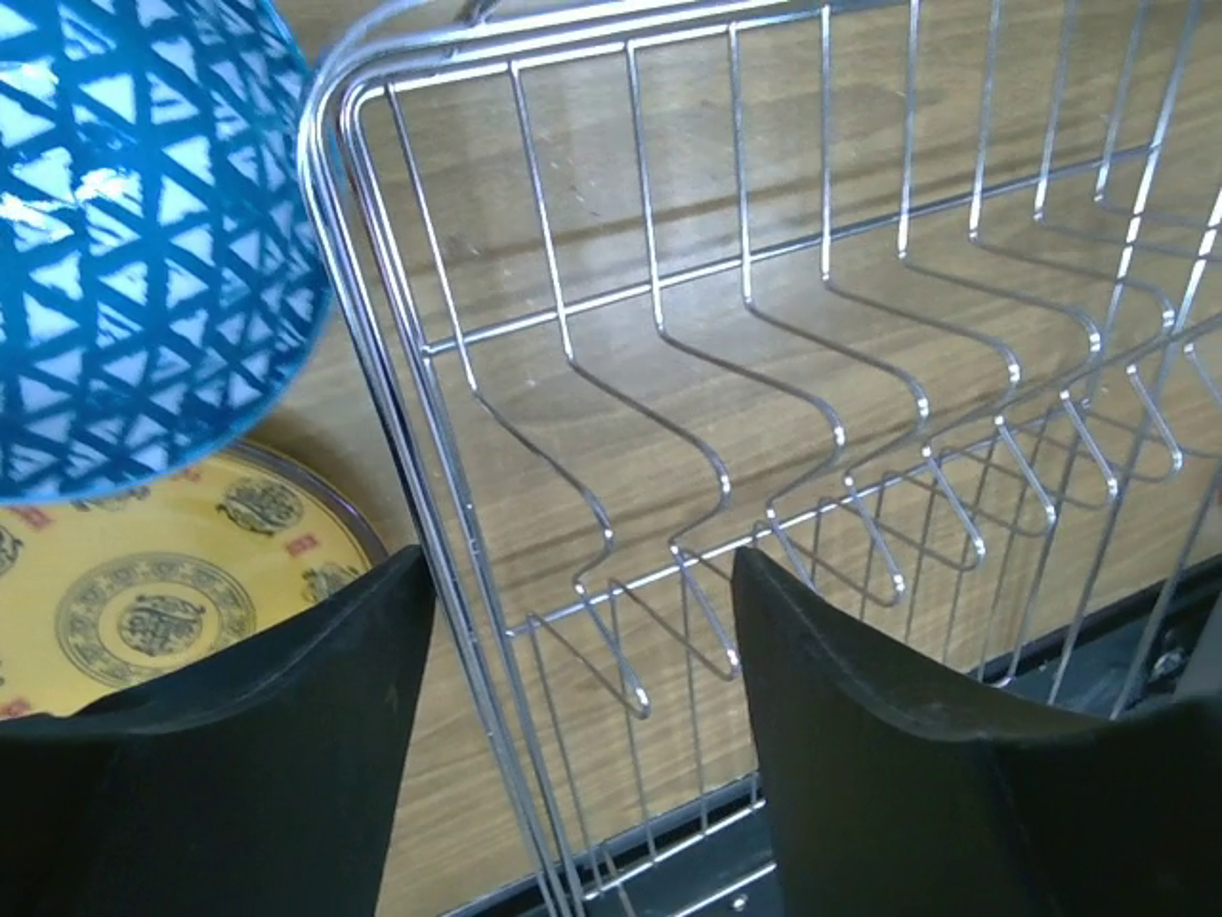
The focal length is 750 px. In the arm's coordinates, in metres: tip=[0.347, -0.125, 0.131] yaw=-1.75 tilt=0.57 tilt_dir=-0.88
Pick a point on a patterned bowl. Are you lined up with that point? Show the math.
Patterned bowl: pixel (100, 381)
Spot straight below the gripper: (463, 383)
Gap right in the image ≈ -0.089 m
Gap up in the image ≈ 0.029 m
Image right, in the arm's axes = (cos(yaw), sin(yaw)) = (cos(-1.75), sin(-1.75)) = (-0.178, -0.984)
Image up, in the arm's axes = (-sin(yaw), cos(yaw)) = (0.984, -0.178)
Move = gap right × image right + gap up × image up = -0.089 × (-0.178, -0.984) + 0.029 × (0.984, -0.178) = (0.044, 0.082) m
Target = tip + move = (0.347, -0.125) + (0.044, 0.082) = (0.391, -0.043) m
Distance to move = √(0.044² + 0.082²) = 0.093 m
Lined up (within 0.02 m)? 0.093 ≥ 0.02, so no
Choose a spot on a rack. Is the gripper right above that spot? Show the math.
Rack: pixel (694, 295)
Spot straight below the gripper: (463, 383)
Gap right in the image ≈ 0.083 m
Gap up in the image ≈ 0.022 m
Image right, in the arm's axes = (cos(yaw), sin(yaw)) = (cos(-1.75), sin(-1.75)) = (-0.178, -0.984)
Image up, in the arm's axes = (-sin(yaw), cos(yaw)) = (0.984, -0.178)
Move = gap right × image right + gap up × image up = 0.083 × (-0.178, -0.984) + 0.022 × (0.984, -0.178) = (0.007, -0.086) m
Target = tip + move = (0.347, -0.125) + (0.007, -0.086) = (0.354, -0.211) m
Distance to move = √(0.007² + (-0.086)²) = 0.086 m
Lined up (within 0.02 m)? 0.086 ≥ 0.02, so no
